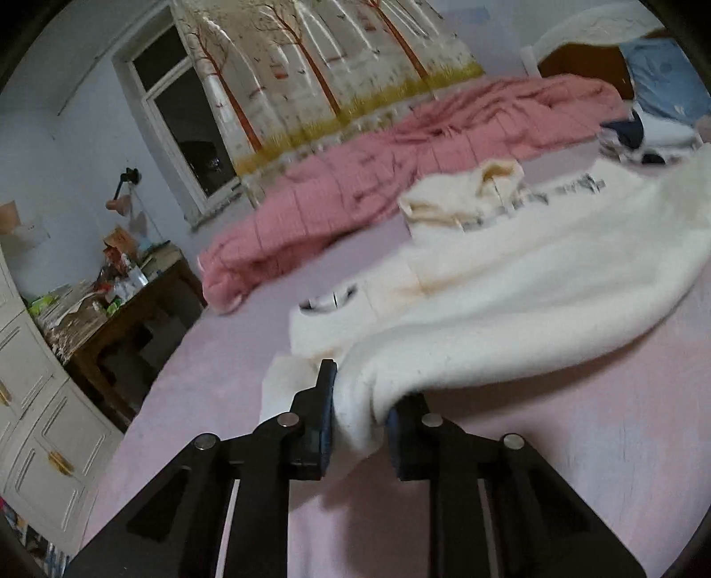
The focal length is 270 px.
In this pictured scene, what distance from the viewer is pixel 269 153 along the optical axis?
1065mm

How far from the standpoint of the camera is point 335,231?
25.50 inches

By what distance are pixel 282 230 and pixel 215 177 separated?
1156 mm

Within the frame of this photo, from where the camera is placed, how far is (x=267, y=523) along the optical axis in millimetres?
40

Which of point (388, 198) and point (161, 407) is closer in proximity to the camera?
point (161, 407)

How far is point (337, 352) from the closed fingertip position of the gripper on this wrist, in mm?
145

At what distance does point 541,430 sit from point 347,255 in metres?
0.50

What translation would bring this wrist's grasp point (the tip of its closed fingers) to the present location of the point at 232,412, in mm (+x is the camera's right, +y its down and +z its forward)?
(-148, 108, 160)

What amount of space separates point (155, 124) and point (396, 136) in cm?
154.1

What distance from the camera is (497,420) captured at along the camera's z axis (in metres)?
0.14

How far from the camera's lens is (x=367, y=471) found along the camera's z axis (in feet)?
0.53

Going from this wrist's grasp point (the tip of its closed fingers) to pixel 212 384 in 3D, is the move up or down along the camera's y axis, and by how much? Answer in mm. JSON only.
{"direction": "down", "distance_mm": 105}

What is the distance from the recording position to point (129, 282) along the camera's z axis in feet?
3.26

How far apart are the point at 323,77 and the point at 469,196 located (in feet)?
3.51

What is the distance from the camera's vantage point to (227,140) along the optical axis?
1039mm

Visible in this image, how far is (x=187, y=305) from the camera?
139.9 cm

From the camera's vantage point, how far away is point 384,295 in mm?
312

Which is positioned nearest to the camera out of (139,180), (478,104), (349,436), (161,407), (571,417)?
(349,436)

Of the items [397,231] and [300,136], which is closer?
[397,231]

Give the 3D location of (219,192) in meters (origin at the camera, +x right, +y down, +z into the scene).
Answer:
(-0.782, -0.604, 1.373)

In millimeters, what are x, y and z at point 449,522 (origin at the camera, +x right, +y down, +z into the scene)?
(20, 47, 39)

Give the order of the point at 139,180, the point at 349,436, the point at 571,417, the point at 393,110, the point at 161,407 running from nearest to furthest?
the point at 349,436
the point at 571,417
the point at 161,407
the point at 393,110
the point at 139,180

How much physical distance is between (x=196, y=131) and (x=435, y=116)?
1.38 meters

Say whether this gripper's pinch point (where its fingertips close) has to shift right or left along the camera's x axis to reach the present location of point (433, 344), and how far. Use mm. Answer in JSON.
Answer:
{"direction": "right", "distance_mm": 31}

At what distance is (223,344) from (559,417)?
21.05 inches

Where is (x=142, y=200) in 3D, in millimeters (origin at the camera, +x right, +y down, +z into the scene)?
(-1263, -576, 1201)

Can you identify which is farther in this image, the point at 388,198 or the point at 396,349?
the point at 388,198
